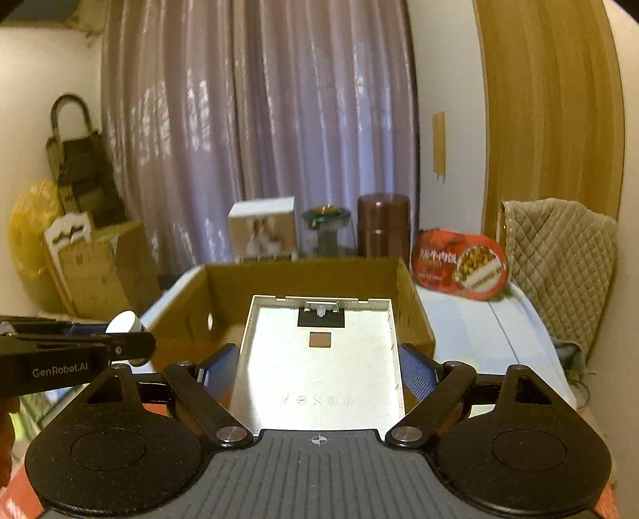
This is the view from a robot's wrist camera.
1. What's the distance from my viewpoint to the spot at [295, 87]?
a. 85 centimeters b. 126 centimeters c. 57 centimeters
b. 126 centimeters
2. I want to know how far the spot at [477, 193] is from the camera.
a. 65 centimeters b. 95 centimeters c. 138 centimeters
a. 65 centimeters
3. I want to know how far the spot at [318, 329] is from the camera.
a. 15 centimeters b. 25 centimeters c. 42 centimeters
a. 15 centimeters
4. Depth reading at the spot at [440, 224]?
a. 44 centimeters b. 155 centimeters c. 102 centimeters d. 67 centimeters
c. 102 centimeters
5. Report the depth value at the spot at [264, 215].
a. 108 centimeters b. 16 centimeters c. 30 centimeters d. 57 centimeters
d. 57 centimeters
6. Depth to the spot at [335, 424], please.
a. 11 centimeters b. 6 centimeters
a. 11 centimeters
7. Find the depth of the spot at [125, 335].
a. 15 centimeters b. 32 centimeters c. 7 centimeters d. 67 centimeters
a. 15 centimeters
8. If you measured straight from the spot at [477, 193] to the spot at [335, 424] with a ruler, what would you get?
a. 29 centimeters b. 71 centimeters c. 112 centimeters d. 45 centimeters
b. 71 centimeters
